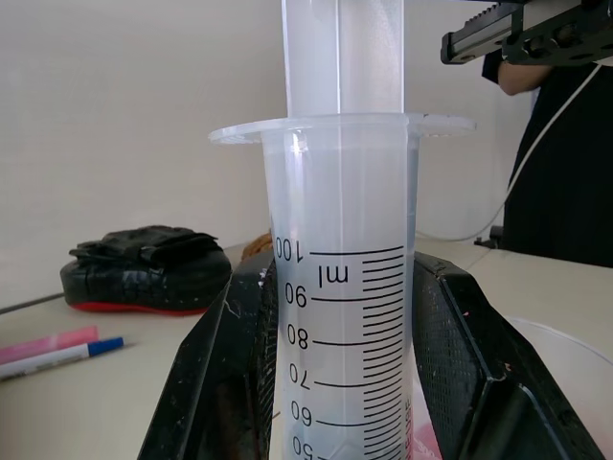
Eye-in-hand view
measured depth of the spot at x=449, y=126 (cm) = 8.6
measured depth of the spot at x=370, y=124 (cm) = 7.8
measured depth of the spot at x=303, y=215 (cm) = 8.3
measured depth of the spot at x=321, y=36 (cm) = 8.2
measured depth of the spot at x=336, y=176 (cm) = 7.9
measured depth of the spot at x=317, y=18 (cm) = 8.1
